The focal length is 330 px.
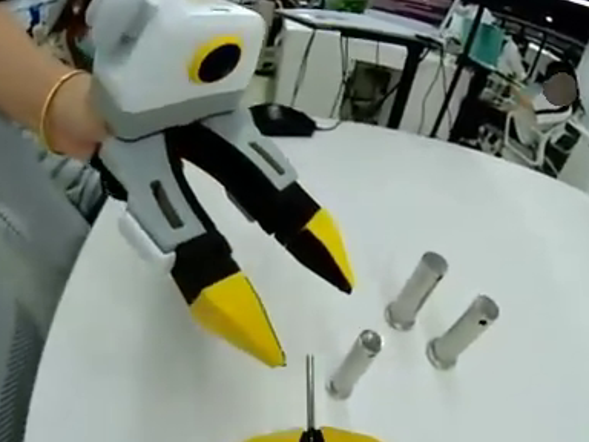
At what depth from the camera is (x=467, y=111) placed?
6.223 ft

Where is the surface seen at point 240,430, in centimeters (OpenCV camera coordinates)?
(-3.2, 11.7, 15.4)

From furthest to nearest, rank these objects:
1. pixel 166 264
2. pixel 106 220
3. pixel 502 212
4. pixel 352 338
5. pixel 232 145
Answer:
pixel 502 212 > pixel 106 220 > pixel 352 338 > pixel 232 145 > pixel 166 264

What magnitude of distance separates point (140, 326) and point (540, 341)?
13.71 inches

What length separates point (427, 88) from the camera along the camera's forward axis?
1.785 m

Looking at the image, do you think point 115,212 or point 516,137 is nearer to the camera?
point 115,212

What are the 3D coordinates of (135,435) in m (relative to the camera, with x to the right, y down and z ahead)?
(-0.094, 0.117, 0.140)

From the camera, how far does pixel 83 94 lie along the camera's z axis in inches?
5.84

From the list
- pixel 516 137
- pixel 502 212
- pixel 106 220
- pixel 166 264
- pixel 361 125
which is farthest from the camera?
pixel 516 137

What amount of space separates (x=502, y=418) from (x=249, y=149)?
25.4 centimetres

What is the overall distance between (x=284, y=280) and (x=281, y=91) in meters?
1.974

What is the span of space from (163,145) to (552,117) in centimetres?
234.1

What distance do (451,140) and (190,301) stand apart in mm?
2328

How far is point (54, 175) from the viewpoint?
24.6cm

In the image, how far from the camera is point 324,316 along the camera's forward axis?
0.225 m

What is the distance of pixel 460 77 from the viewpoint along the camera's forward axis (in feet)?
5.681

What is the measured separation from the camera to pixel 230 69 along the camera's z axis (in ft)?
0.456

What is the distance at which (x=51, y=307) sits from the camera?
8.58 inches

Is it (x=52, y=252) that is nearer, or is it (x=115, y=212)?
(x=52, y=252)

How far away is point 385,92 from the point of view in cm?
215.5

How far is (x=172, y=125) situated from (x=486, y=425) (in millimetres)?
274

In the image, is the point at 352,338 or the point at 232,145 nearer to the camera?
the point at 232,145

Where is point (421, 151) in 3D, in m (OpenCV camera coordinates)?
(0.198, -0.118, 0.486)
